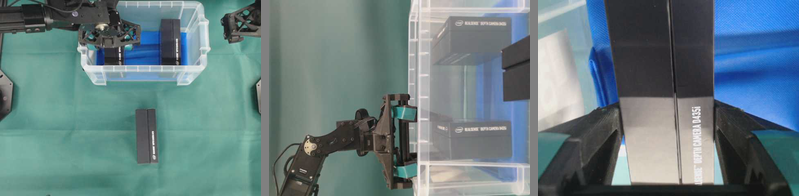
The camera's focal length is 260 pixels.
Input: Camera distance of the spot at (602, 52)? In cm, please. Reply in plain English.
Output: Depth: 21.2 cm.
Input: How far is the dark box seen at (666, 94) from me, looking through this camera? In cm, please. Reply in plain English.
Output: I'd say 14.3 cm.
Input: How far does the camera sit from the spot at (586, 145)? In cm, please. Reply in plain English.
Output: Approximately 10.6 cm.
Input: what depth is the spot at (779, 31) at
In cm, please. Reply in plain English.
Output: Depth: 22.1 cm.
